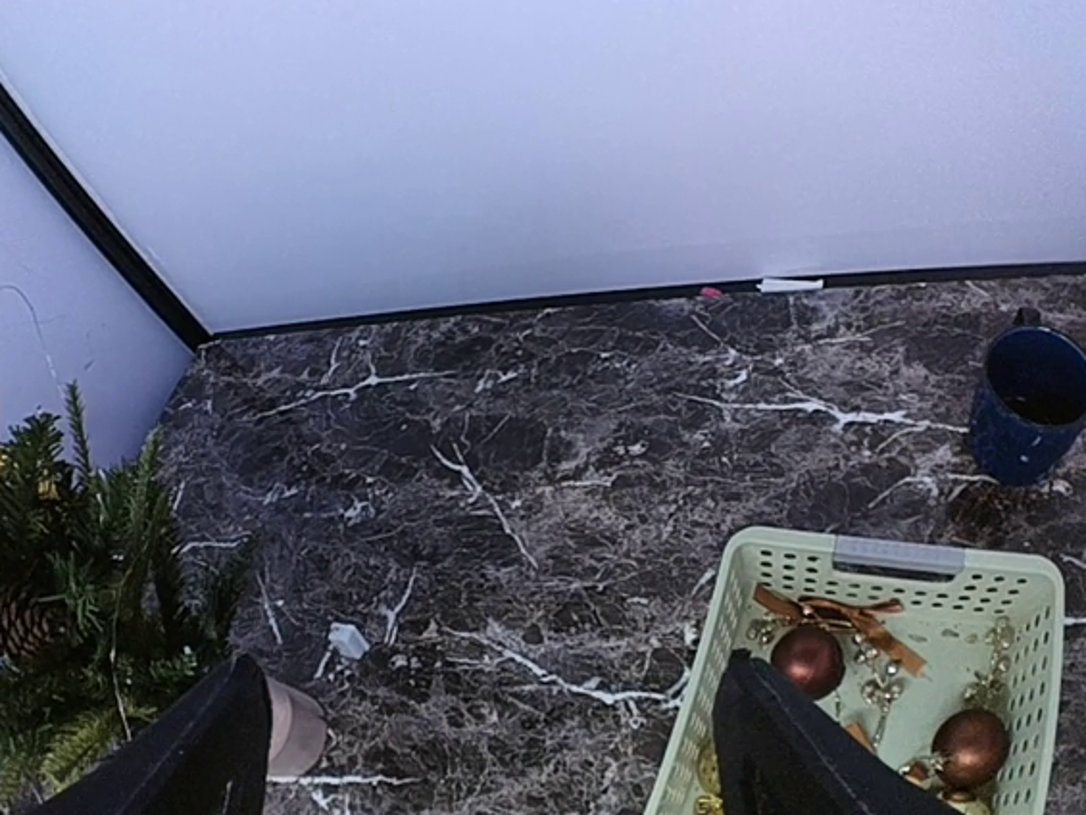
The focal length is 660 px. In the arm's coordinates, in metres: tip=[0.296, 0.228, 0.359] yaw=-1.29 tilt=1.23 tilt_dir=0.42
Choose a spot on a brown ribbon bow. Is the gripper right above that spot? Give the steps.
Brown ribbon bow: pixel (829, 614)
Where the gripper would land: (687, 810)
Error right in the image ≈ 0.109 m
Error up in the image ≈ 0.111 m
Image right, in the arm's axes = (cos(yaw), sin(yaw)) = (cos(-1.29), sin(-1.29)) = (0.277, -0.961)
Image up, in the arm's axes = (-sin(yaw), cos(yaw)) = (0.961, 0.277)
Move = error right * image right + error up * image up = 0.109 * (0.277, -0.961) + 0.111 * (0.961, 0.277) = (0.137, -0.074) m
Target = tip + move = (0.296, 0.228) + (0.137, -0.074) = (0.433, 0.154) m
Distance to move = sqrt(0.137^2 + (-0.074)^2) = 0.156 m
Lined up (within 0.02 m)? 0.156 >= 0.02, so no
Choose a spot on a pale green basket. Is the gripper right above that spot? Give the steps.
Pale green basket: pixel (954, 591)
Where the gripper would land: (687, 810)
Error right in the image ≈ 0.184 m
Error up in the image ≈ 0.090 m
Image right, in the arm's axes = (cos(yaw), sin(yaw)) = (cos(-1.29), sin(-1.29)) = (0.277, -0.961)
Image up, in the arm's axes = (-sin(yaw), cos(yaw)) = (0.961, 0.277)
Move = error right * image right + error up * image up = 0.184 * (0.277, -0.961) + 0.090 * (0.961, 0.277) = (0.137, -0.152) m
Target = tip + move = (0.296, 0.228) + (0.137, -0.152) = (0.433, 0.076) m
Distance to move = sqrt(0.137^2 + (-0.152)^2) = 0.205 m
Lined up (within 0.02 m)? 0.205 >= 0.02, so no
